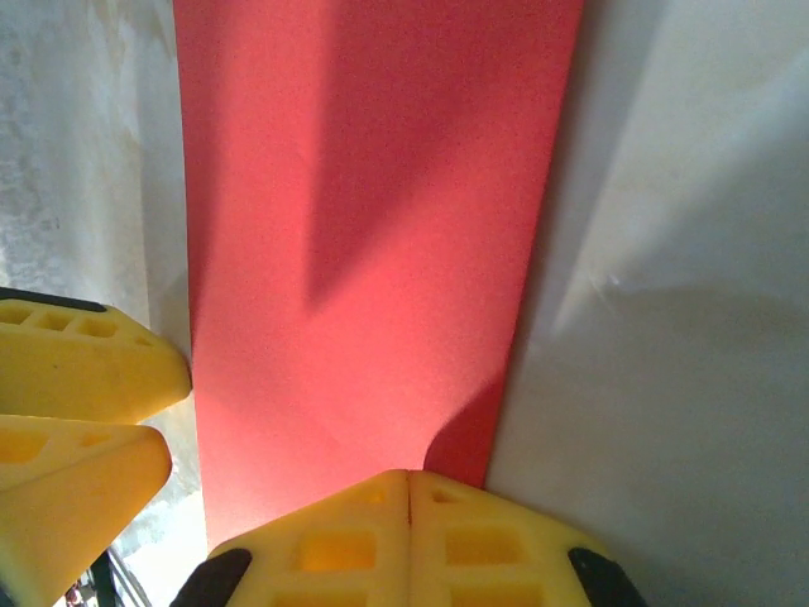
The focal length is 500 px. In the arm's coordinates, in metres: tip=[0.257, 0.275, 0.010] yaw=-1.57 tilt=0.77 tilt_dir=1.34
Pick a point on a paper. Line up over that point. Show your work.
Paper: pixel (367, 228)
Going straight down, the gripper lands at: (413, 493)
Gap right in the image ≈ -0.009 m
Gap up in the image ≈ 0.049 m
Image right, in the arm's axes = (cos(yaw), sin(yaw)) = (cos(-1.57), sin(-1.57)) = (0.001, -1.000)
Image up, in the arm's axes = (-sin(yaw), cos(yaw)) = (1.000, 0.001)
Move = gap right × image right + gap up × image up = -0.009 × (0.001, -1.000) + 0.049 × (1.000, 0.001) = (0.049, 0.009) m
Target = tip + move = (0.257, 0.275) + (0.049, 0.009) = (0.306, 0.284) m
Distance to move = √(0.049² + 0.009²) = 0.050 m
Lined up already (within 0.02 m)? 0.050 ≥ 0.02, so no
